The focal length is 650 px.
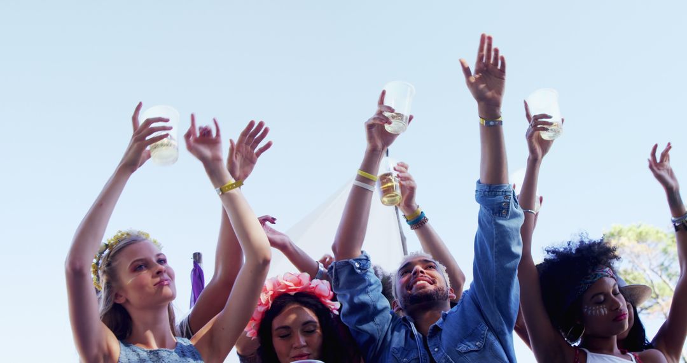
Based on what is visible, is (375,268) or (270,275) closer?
(375,268)

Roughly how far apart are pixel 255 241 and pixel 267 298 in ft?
1.56

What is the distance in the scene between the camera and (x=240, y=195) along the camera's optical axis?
2.93m

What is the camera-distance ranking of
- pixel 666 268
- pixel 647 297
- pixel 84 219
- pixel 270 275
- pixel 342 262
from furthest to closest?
1. pixel 666 268
2. pixel 270 275
3. pixel 647 297
4. pixel 342 262
5. pixel 84 219

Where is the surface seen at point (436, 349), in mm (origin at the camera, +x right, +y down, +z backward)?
(426, 768, -2973)

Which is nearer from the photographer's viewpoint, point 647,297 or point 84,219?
point 84,219

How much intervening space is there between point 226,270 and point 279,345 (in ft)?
1.62

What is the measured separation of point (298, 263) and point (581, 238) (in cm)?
164

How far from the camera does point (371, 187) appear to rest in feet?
10.9

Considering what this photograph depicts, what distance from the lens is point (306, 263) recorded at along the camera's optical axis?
153 inches

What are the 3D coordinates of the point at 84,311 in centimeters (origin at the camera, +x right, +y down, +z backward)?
(-96, 48, -242)

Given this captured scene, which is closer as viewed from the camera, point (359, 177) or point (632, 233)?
point (359, 177)

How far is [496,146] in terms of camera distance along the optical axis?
2945 mm

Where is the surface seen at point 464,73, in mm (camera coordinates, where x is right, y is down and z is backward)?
(584, -520, -3137)

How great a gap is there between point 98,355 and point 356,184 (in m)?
1.45

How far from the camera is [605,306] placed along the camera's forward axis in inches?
130

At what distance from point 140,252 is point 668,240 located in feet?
57.3

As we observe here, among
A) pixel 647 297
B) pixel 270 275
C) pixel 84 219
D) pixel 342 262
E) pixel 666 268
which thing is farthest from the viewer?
pixel 666 268

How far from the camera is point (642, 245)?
17547 millimetres

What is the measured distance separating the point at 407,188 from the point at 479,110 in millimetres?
1111

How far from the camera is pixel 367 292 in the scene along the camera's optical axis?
316 centimetres

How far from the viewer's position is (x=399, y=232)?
241 inches

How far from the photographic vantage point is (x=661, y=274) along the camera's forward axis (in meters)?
16.2
